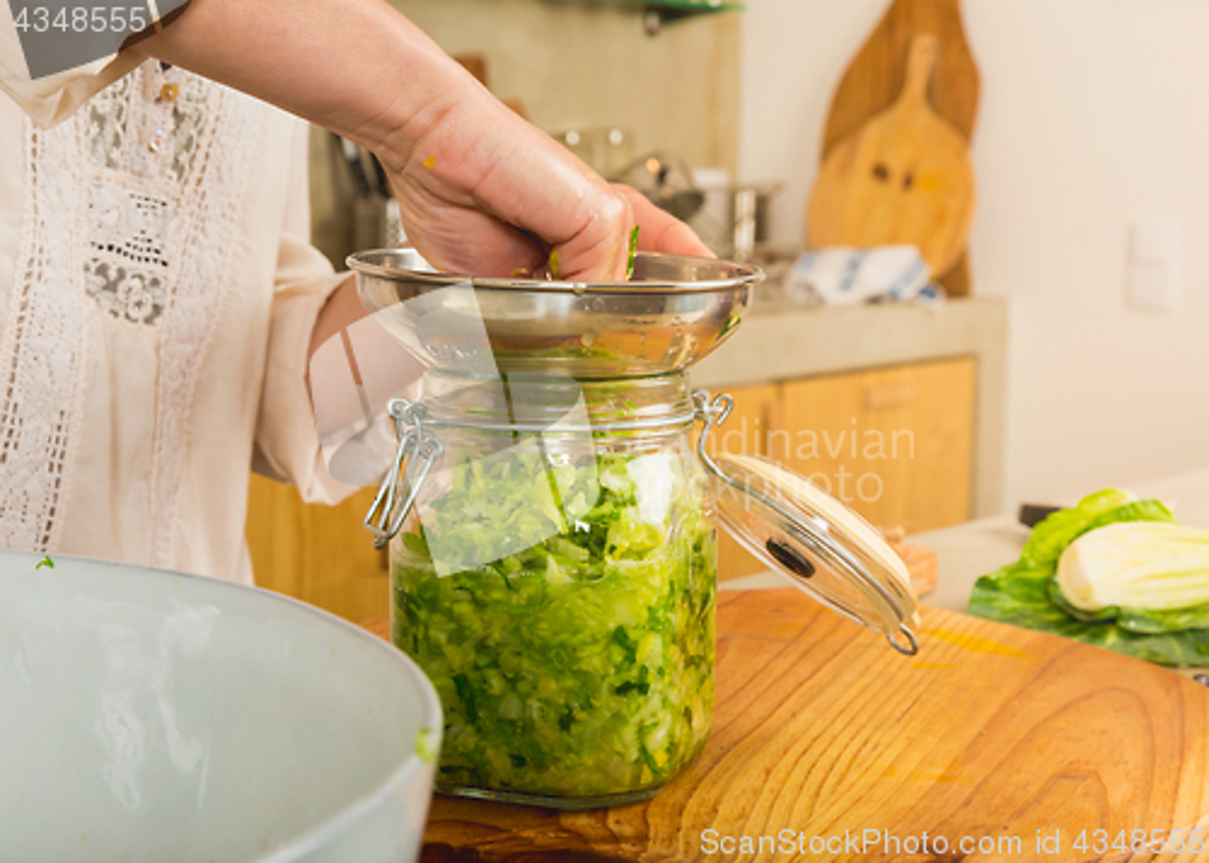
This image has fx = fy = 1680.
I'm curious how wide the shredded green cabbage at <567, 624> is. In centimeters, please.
about 10.9cm
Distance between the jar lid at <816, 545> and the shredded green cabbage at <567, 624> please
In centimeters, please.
about 10.8cm
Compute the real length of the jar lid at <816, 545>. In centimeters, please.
about 10.3cm
